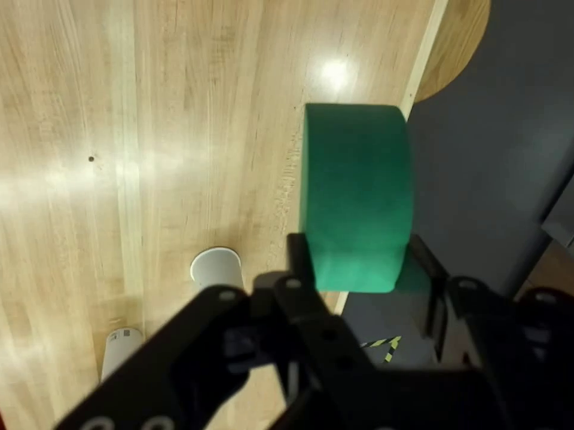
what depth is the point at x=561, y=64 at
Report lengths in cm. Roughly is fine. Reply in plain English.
It's roughly 217cm from the lens.
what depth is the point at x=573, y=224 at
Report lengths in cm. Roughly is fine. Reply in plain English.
It's roughly 273cm from the lens.
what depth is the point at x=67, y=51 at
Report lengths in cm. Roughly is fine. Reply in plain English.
It's roughly 45cm from the lens.
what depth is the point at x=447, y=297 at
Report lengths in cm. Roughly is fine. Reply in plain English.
It's roughly 13cm from the lens.
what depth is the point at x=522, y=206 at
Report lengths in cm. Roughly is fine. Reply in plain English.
It's roughly 273cm from the lens.
